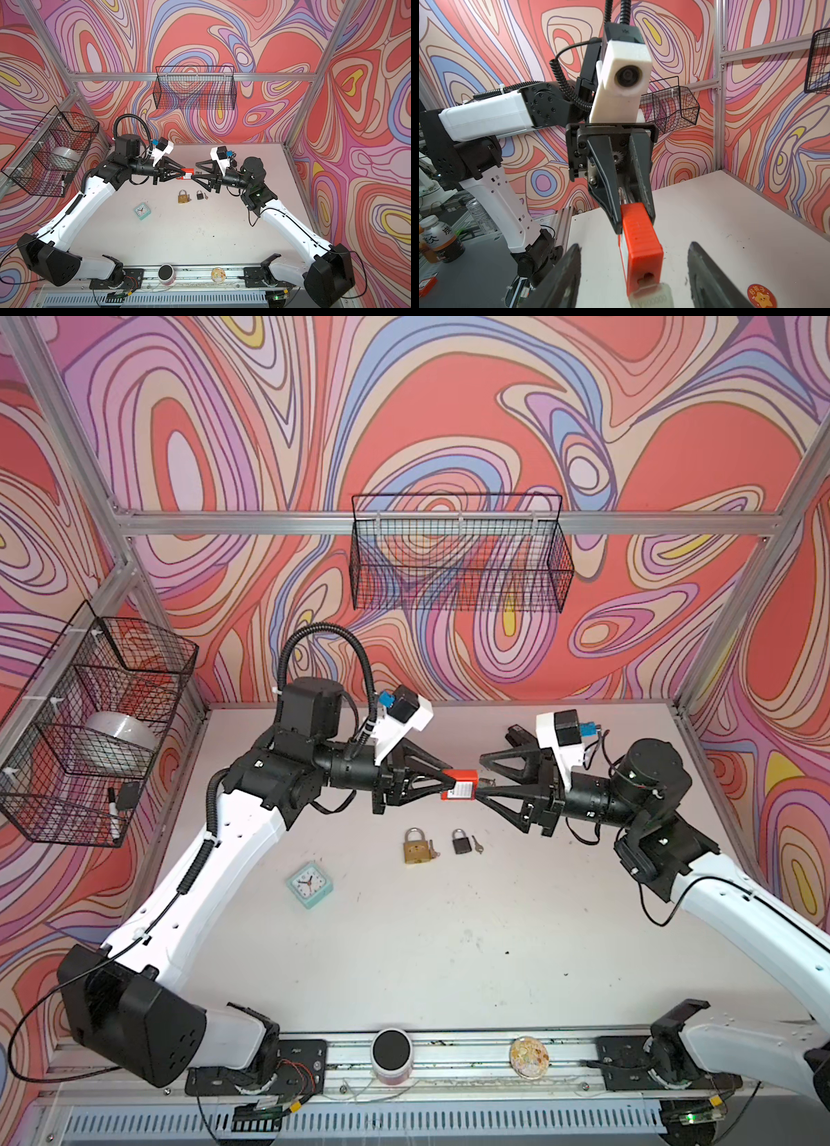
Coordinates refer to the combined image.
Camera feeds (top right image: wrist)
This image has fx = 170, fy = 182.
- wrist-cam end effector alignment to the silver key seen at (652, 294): right by 1.3 cm and down by 2.5 cm
